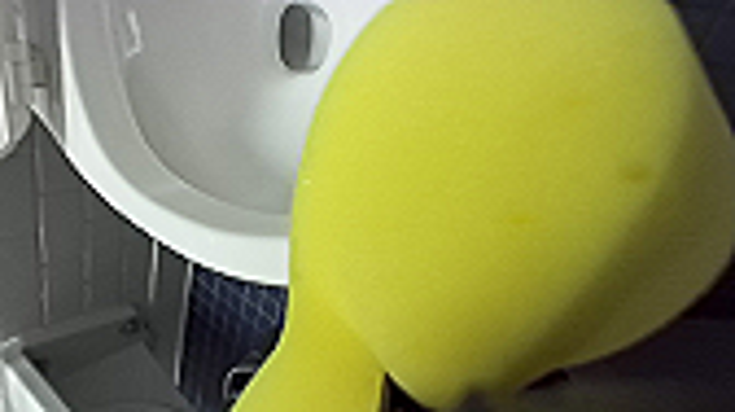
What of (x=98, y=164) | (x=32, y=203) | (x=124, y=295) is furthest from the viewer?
(x=124, y=295)

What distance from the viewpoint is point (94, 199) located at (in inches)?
30.95

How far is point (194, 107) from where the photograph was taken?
1.363 ft

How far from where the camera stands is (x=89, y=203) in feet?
2.571

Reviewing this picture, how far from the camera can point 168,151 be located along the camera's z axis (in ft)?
1.255

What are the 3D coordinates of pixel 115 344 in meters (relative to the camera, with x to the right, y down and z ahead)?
(-0.595, 0.332, 0.936)

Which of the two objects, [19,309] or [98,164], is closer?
[98,164]

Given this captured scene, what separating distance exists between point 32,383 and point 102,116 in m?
0.641

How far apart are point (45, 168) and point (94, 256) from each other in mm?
227

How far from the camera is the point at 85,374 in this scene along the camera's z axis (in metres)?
0.883

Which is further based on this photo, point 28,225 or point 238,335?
point 238,335

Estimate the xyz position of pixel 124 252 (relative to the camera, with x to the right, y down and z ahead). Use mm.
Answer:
(-546, 100, 893)

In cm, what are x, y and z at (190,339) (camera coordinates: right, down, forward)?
(-50.3, 39.2, 114.7)

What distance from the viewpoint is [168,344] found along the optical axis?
3.709 ft

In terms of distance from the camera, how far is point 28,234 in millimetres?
718

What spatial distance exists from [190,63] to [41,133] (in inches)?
17.60

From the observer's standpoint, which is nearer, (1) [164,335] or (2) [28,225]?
(2) [28,225]

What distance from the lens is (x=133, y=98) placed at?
387 mm

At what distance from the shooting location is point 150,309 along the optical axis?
1.025 meters

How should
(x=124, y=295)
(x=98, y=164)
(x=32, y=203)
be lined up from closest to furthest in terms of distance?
(x=98, y=164)
(x=32, y=203)
(x=124, y=295)

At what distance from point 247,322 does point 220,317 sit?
10.7cm

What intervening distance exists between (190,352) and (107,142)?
989 millimetres

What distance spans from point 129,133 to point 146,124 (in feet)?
0.067
